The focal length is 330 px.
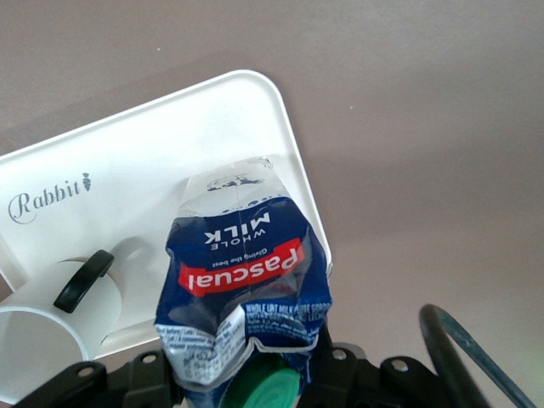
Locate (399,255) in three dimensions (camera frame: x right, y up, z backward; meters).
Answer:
(0.131, -0.052, -0.343)

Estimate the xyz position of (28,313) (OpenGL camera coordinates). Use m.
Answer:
(-0.182, -0.080, -0.242)

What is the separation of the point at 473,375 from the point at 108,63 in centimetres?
51.0

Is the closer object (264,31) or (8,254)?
(264,31)

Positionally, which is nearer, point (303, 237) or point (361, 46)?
point (303, 237)

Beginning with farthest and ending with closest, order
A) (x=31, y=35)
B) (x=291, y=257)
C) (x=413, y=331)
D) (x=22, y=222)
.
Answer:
(x=413, y=331), (x=22, y=222), (x=31, y=35), (x=291, y=257)

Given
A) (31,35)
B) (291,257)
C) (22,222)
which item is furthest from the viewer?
(22,222)

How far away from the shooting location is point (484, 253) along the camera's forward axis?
34.9 centimetres

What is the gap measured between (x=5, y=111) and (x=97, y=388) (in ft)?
0.92

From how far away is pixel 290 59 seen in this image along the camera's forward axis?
27.9 cm

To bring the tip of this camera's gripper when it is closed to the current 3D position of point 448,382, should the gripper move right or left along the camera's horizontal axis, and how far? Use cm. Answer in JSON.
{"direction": "right", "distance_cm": 5.9}

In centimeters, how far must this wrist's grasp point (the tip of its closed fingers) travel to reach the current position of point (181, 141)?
18.3

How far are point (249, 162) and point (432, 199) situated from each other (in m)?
0.19

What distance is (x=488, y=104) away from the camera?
0.987ft

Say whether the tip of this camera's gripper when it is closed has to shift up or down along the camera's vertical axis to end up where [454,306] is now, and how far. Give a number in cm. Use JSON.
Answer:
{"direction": "down", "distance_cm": 5.4}

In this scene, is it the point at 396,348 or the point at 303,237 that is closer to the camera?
the point at 303,237

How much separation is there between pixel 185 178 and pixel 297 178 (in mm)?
102

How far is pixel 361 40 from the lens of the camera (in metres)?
0.28

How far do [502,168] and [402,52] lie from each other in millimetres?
154

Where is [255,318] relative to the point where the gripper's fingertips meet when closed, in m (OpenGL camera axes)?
(0.005, 0.025, 0.063)

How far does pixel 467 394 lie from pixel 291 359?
0.05m

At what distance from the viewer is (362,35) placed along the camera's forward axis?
277 millimetres

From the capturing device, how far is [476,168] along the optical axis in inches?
12.57

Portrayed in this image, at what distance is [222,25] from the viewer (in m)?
0.27

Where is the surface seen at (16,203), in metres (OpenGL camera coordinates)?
(-0.232, 0.002, -0.293)

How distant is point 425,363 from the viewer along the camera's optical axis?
0.39m

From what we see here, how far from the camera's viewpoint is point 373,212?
0.33 metres
